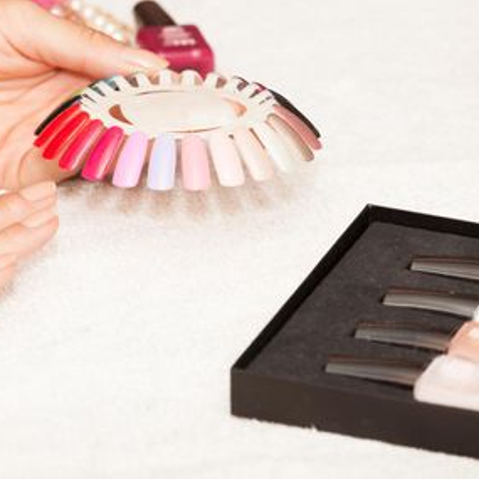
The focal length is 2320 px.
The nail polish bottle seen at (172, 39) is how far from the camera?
1015 millimeters
